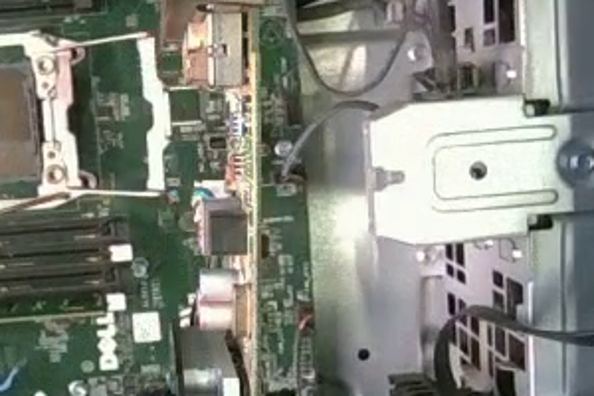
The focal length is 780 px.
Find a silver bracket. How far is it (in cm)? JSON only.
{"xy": [464, 171], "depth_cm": 26.4}
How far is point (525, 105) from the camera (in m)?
0.27
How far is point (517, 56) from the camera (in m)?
0.27
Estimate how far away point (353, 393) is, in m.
0.37
